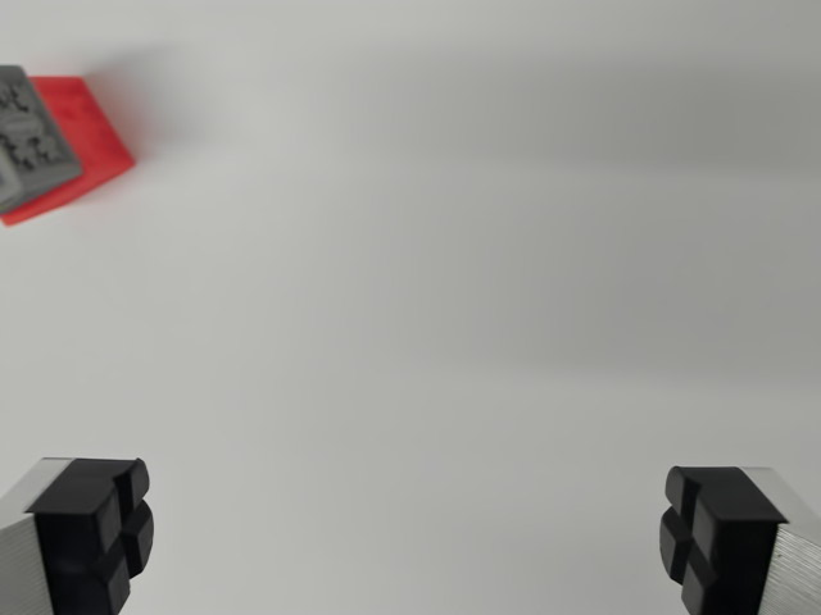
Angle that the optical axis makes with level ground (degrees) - 72 degrees
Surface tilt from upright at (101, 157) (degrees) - 2 degrees
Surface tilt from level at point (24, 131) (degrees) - 89 degrees
